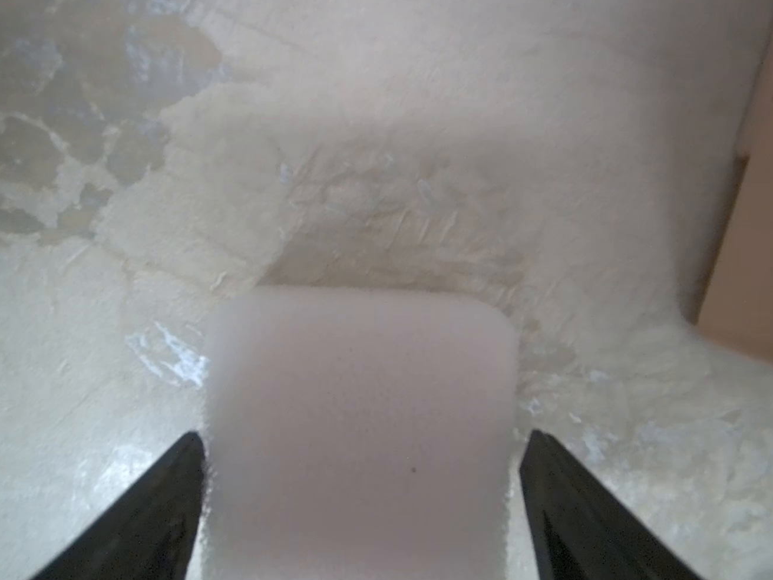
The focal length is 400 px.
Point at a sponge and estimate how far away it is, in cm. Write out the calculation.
Pixel: (360, 401)
Edges: (206, 441), (512, 444)
Span in pixels = sqrt((512 - 206)^2 + (444 - 441)^2) = 306 px
Physical span: about 7.1 cm
Distance from the camera = focal length * physical span / span in pixels = 400 * 7.1 / 306 = 9.3 cm
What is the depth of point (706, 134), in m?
0.114
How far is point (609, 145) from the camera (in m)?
0.115
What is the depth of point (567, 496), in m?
0.080
